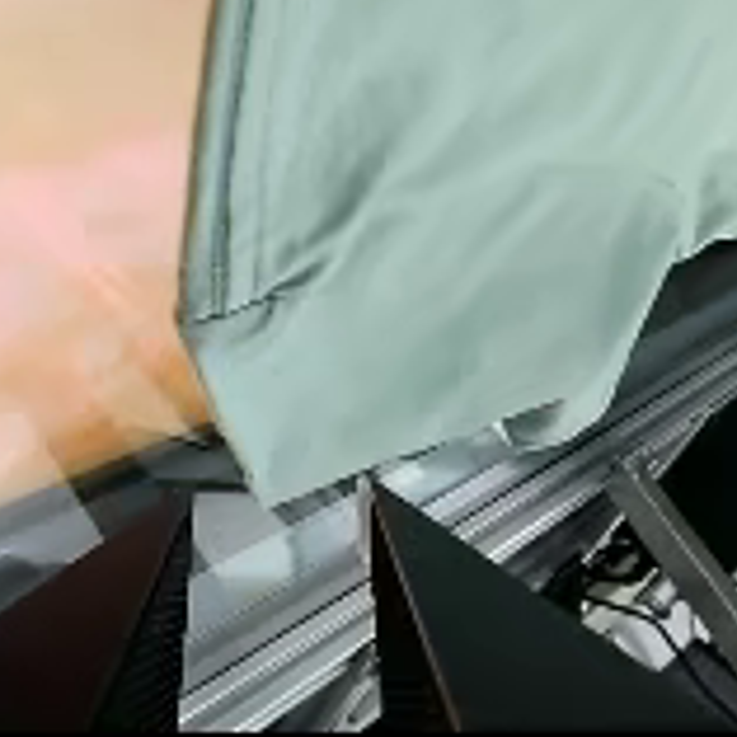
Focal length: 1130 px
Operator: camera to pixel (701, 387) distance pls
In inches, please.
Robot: 27.1
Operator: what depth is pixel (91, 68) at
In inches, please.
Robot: 7.1
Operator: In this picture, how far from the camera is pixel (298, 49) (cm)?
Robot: 21.7
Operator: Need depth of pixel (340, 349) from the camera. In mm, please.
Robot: 330
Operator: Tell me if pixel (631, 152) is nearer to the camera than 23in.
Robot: Yes.
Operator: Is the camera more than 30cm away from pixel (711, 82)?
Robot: Yes.
